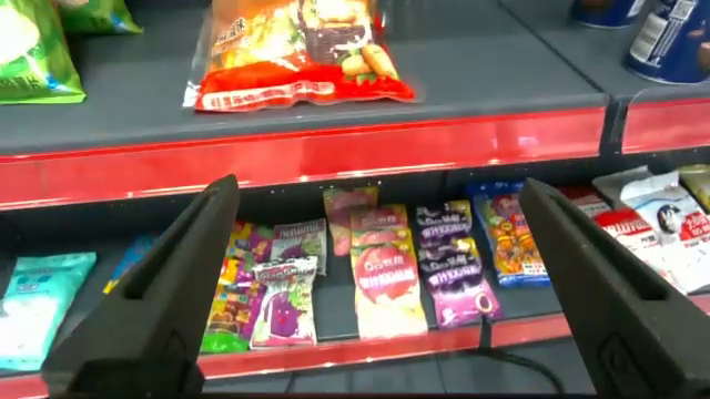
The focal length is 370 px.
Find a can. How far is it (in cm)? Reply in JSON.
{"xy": [669, 53], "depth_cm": 30.0}
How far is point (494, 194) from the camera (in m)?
0.736
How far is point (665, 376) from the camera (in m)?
0.068
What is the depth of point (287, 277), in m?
0.631
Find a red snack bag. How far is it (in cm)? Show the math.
Position in the image: (300, 51)
Endpoints: (209, 55), (389, 55)
Size in pixels = 389 - 209 = 180 px
Actual size ≈ 14.8 cm
Depth = focal length · actual size / size in pixels = 370 · 14.8 / 180 = 30.4 cm
